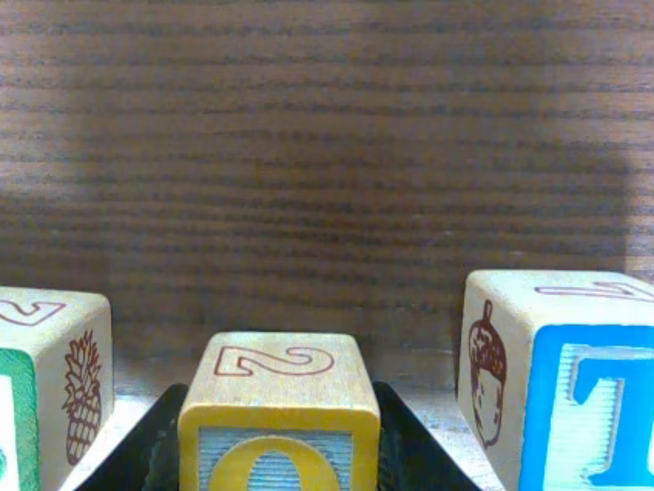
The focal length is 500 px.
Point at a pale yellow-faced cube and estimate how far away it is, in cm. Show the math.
Location: (279, 422)
Edges: (179, 424), (378, 424)
Size in pixels = 378 - 179 = 199 px
Physical size: about 2.9 cm
Depth = focal length * physical size / size in pixels = 500 * 2.9 / 199 = 7.3 cm
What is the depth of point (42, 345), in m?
0.078
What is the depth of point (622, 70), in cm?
8.8
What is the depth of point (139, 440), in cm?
7.1
